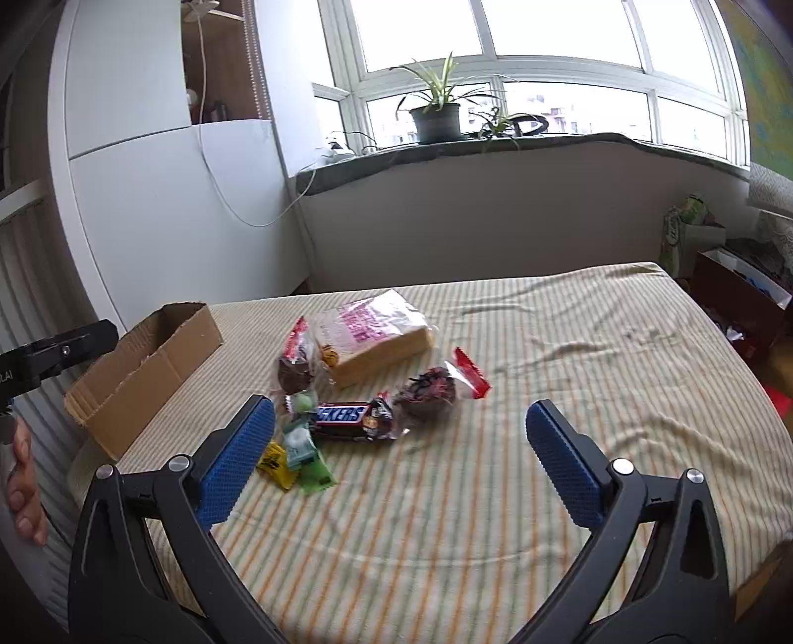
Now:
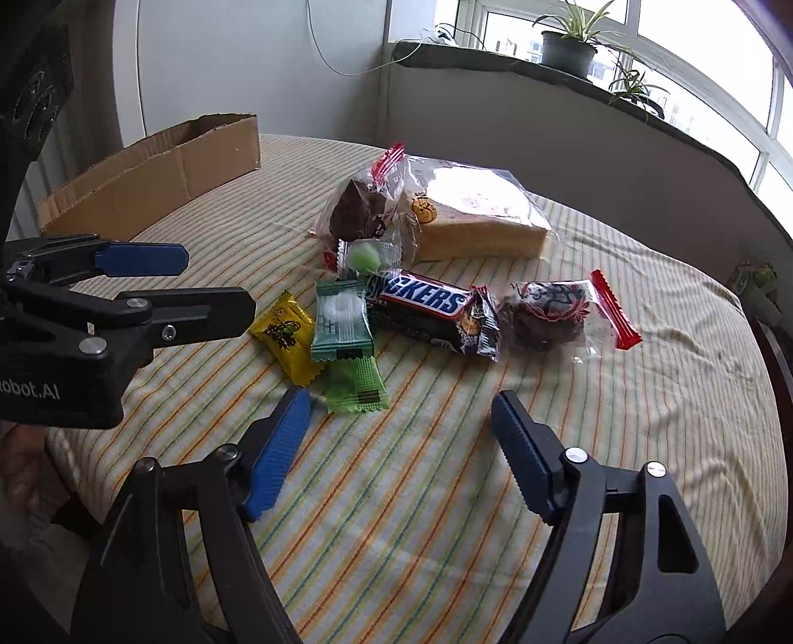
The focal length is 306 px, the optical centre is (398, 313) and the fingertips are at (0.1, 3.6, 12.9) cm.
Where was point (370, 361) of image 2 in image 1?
[320, 462]
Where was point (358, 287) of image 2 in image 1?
[303, 422]
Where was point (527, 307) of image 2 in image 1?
[404, 398]
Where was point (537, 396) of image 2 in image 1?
[428, 450]
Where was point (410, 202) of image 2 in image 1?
[320, 355]
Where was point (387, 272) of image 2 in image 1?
[317, 408]
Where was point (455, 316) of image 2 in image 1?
[359, 422]
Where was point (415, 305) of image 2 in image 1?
[336, 423]
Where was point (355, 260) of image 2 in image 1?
[297, 407]
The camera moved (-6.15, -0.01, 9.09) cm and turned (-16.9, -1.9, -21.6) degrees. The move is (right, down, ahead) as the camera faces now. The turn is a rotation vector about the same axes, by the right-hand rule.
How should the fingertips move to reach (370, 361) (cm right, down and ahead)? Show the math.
Match in image 1: (320, 462)
Lens distortion: too large to triangulate
Depth ≈ 12.8 cm
Right of the camera = (x - centre x) · depth / focal length = (370 - 398) · 12.8 / 306 = -1.2 cm
Down from the camera = (y - centre y) · depth / focal length = (361 - 313) · 12.8 / 306 = 2.0 cm
Offset = (right, down, depth) - fingertips = (-1.2, 2.0, 12.8) - (0.1, 3.6, 12.9) = (-1.3, -1.6, -0.1) cm
If I closed now, would that point be between the fingertips? maybe
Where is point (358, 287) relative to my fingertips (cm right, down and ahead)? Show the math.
Match in image 1: (303, 422)
Lens distortion: too large to triangulate
Depth ≈ 14.5 cm
Right of the camera = (x - centre x) · depth / focal length = (358 - 398) · 14.5 / 306 = -1.9 cm
Down from the camera = (y - centre y) · depth / focal length = (287 - 313) · 14.5 / 306 = -1.2 cm
Offset = (right, down, depth) - fingertips = (-1.9, -1.2, 14.5) - (0.1, 3.6, 12.9) = (-2.0, -4.8, 1.6) cm
If I closed now, would that point be between the fingertips? no
